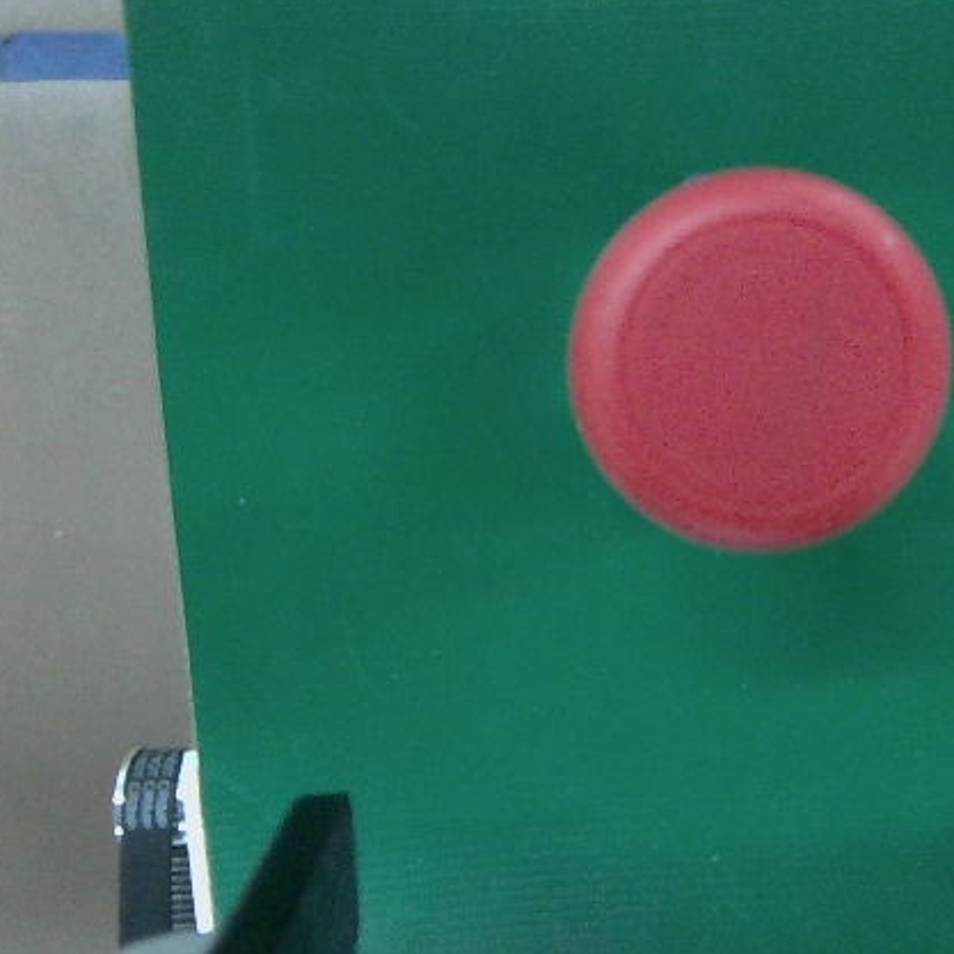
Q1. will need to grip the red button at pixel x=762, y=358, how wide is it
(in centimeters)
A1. 5.9 cm

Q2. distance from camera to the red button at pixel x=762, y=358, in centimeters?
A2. 15.8 cm

